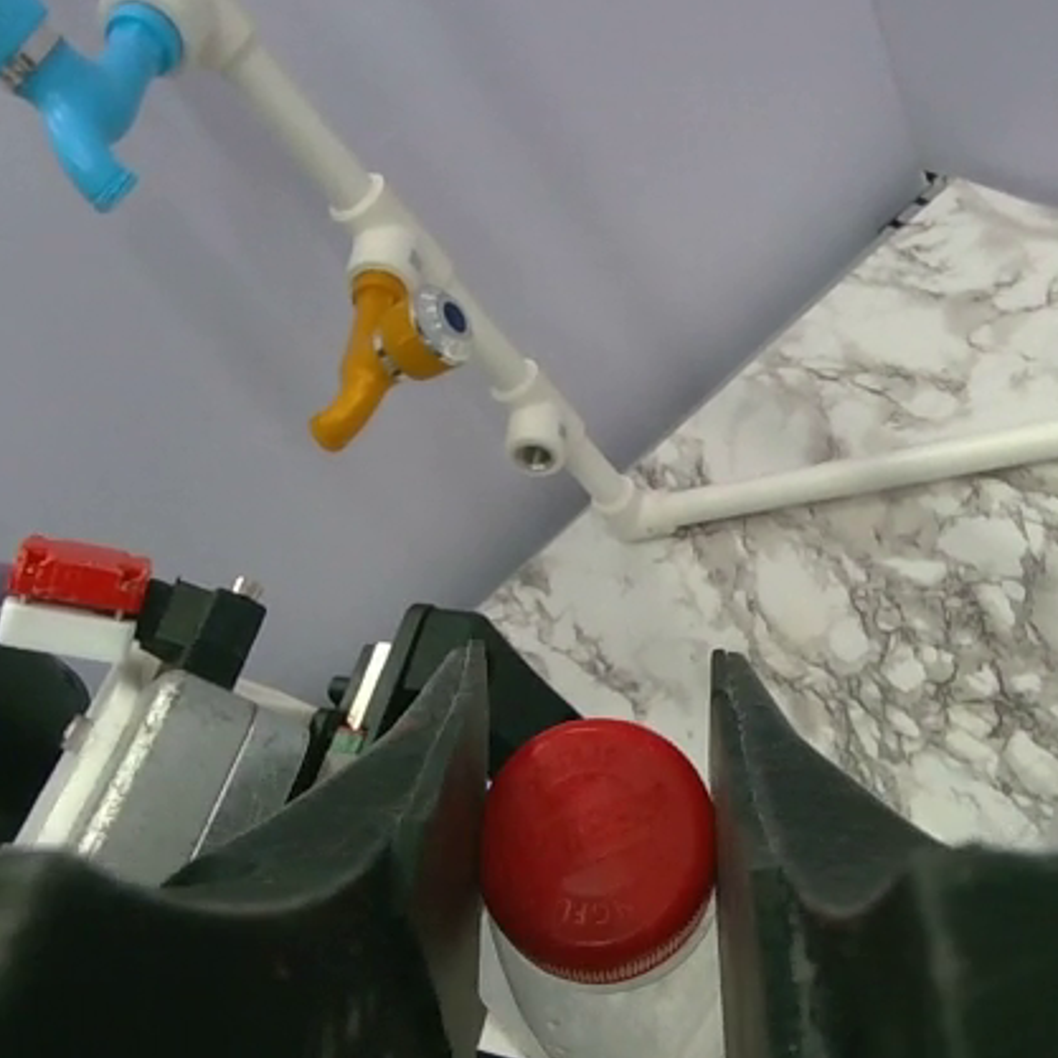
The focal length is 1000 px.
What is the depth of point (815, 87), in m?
0.759
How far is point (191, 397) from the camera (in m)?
0.612
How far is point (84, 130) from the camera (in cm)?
35.5
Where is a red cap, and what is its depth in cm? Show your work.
Location: (600, 815)
Edges: (597, 721), (597, 983)
Size in pixels = 983 - 721 = 262 px
Actual size ≈ 3.0 cm
Depth = focal length · actual size / size in pixels = 1000 · 3.0 / 262 = 11.5 cm
